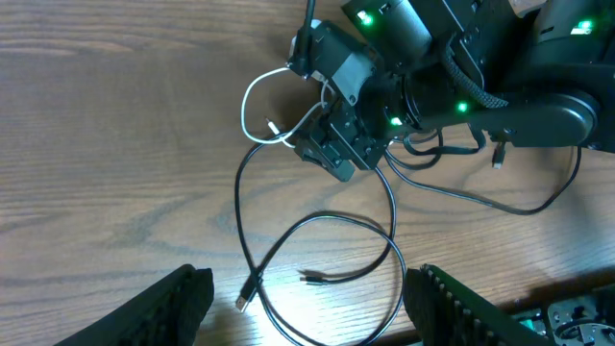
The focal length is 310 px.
Between point (393, 25) and point (275, 206), what's closest to the camera?
point (393, 25)

what is distance between point (275, 206) and point (330, 46)
Use m. Roughly is fine. Number only.
0.19

How much distance separates the camera from point (142, 24), in m? Roughly is fine. Number only.
0.38

the depth at point (330, 46), in m? Roughly is fine. Number only.
0.27

Tell me how far into the scene point (24, 295) sits, measured from the camera. Use m. Roughly is fine. Number only.
0.31

Tell me how far it is between point (24, 295) and point (494, 195). Use m. Roughly is fine. Number only.
0.56

Depth of point (494, 195) from the viewer, in m? Roughly is fine. Number only.
0.42

